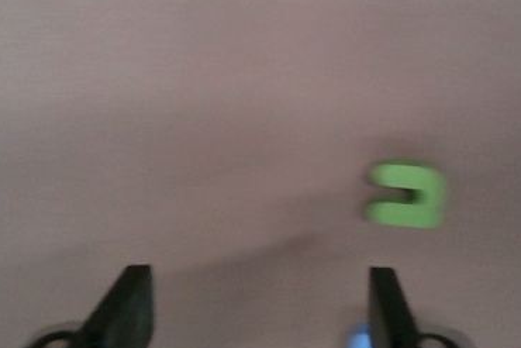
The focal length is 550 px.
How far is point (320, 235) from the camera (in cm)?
20.9
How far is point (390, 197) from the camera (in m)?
0.207
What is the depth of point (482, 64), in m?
0.200
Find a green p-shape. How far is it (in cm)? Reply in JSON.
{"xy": [421, 182], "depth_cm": 19.8}
